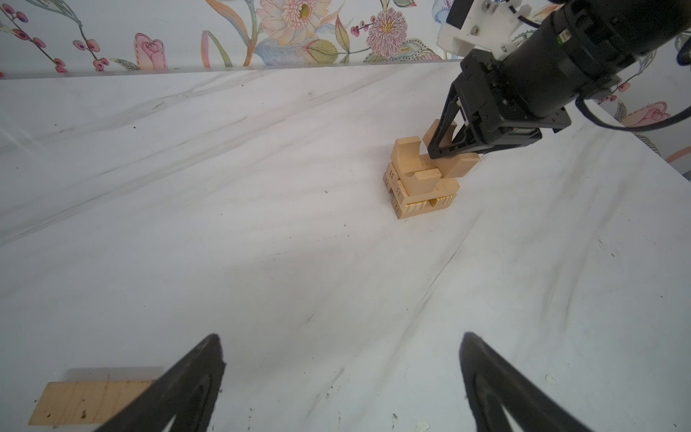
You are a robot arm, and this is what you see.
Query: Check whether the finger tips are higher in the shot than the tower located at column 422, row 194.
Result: No.
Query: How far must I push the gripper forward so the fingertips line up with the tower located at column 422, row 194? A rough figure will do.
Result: That'd be 8 in.
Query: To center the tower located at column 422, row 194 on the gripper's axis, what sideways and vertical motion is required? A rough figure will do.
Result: It's 4 in to the right and 1 in down.
